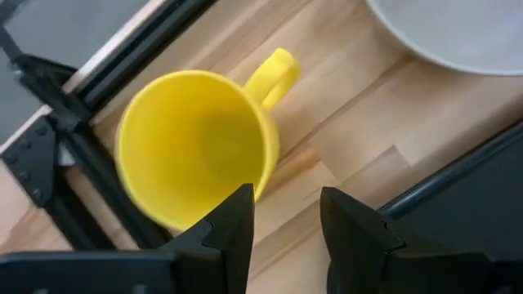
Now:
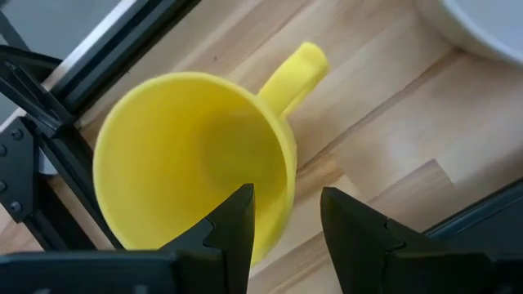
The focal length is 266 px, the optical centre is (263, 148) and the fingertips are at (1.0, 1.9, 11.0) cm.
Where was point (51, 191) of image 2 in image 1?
[67, 181]
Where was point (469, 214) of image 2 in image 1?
[421, 187]
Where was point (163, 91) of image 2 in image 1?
[171, 86]
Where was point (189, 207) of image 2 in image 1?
[188, 192]
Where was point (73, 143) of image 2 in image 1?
[89, 138]
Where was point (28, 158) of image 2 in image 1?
[49, 151]
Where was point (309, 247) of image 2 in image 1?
[292, 225]
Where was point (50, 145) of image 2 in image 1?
[69, 139]
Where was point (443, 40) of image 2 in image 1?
[395, 49]
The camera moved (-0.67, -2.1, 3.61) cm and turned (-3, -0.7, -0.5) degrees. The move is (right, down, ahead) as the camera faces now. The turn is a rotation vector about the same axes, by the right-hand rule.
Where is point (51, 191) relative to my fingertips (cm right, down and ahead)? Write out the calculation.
Match in image 1: (67, 181)
Lens distortion: small
Corrected for the turn = (67, 181) rotated by (3, 0.7, 0.5) degrees = (73, 165)
Parallax in y = 165 - 191 = -26 px
Pixels from centre = 165 - 148 = 17 px
Depth = (focal length · move down - pixels from centre · move ahead) / parallax = (266 · (-2.1) - 17 · 3.61) / (-26) = (-558.6 - 61.37) / (-26) = -619.97 / (-26) = 23.8 cm
Right of the camera ≈ -19.4 cm
Down from the camera ≈ 3.9 cm
Offset = (right, down, depth) - fingertips = (-19.4, 3.9, 23.8) - (1.0, 1.9, 11.0) = (-20.4, 2.0, 12.8) cm
Would closing now pinch that exact spot? no
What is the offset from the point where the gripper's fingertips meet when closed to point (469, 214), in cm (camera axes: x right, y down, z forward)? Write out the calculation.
Match in image 1: (421, 187)
Lens distortion: small
Corrected for the turn = (421, 187) rotated by (3, 0.7, 0.5) degrees = (424, 174)
Parallax in x = 424 - 469 = -45 px
Pixels from centre = 424 - 263 = 161 px
Depth = (focal length · move right - pixels from centre · move ahead) / parallax = (266 · (-0.67) - 161 · 3.61) / (-45) = (-178.22 - 581.21) / (-45) = -759.43 / (-45) = 16.9 cm
Right of the camera ≈ 13.3 cm
Down from the camera ≈ 4.2 cm
Offset = (right, down, depth) - fingertips = (13.3, 4.2, 16.9) - (1.0, 1.9, 11.0) = (12.3, 2.3, 5.9) cm
Would closing now pinch that exact spot? no
